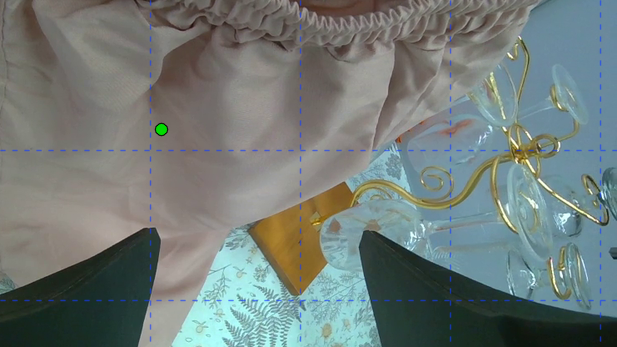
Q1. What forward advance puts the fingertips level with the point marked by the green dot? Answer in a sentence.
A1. The approach depth from the fingertips to the point marked by the green dot is about 8.7 cm.

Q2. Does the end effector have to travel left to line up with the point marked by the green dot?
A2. yep

